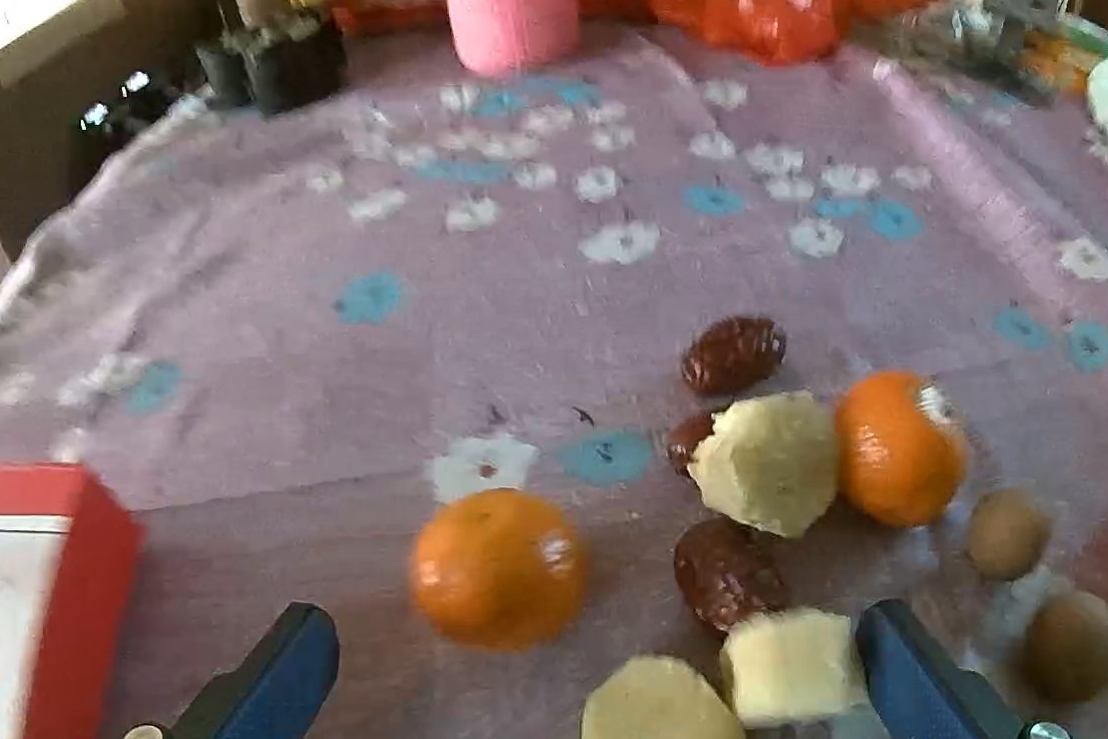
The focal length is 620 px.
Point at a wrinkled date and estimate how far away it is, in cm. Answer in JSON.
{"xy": [728, 576], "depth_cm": 11.7}
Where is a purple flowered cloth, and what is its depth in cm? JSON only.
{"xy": [406, 293], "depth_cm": 19.5}
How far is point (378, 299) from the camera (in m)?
0.195
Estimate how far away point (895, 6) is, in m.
0.318
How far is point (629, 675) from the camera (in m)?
0.104
